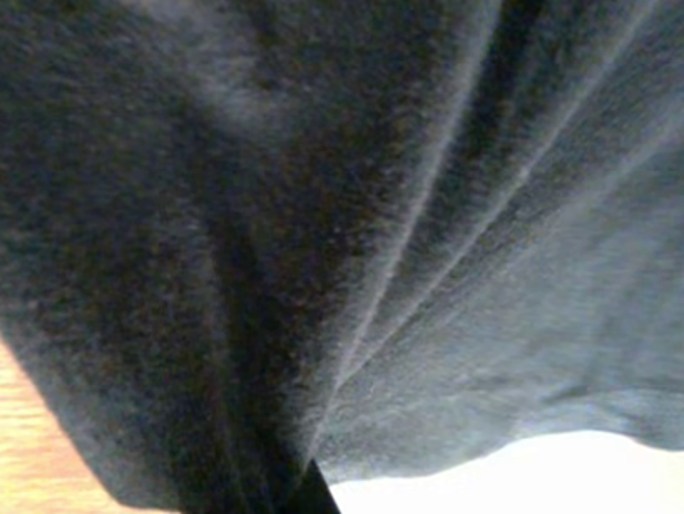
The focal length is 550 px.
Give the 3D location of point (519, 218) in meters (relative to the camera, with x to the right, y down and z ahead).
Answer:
(0.047, -0.010, 0.153)

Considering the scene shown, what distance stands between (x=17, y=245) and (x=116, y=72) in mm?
44

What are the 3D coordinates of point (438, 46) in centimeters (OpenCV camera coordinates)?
(1.9, -4.3, 11.5)

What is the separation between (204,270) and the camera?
12.2 cm

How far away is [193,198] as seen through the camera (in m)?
0.12

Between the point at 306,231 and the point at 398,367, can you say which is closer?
the point at 306,231

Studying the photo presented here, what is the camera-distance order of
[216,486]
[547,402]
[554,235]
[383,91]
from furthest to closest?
[547,402], [554,235], [383,91], [216,486]

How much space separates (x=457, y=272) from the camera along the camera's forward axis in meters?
0.15

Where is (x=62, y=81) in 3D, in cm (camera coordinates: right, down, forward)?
(-5.6, -3.5, 10.2)

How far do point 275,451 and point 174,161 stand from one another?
0.07 meters

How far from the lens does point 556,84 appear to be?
13.1 cm

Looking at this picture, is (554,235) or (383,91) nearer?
(383,91)

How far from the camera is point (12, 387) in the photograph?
13.5 cm

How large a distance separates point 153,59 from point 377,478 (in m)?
0.16

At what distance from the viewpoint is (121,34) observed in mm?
100

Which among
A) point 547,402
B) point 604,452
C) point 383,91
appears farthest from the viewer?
point 604,452

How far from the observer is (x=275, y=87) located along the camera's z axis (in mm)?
113

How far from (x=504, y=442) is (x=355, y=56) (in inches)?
5.99

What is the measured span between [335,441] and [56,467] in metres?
0.09

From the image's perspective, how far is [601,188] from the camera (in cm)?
15.7

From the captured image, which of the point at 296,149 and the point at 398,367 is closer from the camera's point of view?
the point at 296,149

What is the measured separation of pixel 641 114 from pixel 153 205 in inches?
4.84

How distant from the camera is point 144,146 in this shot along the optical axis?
11.2 centimetres
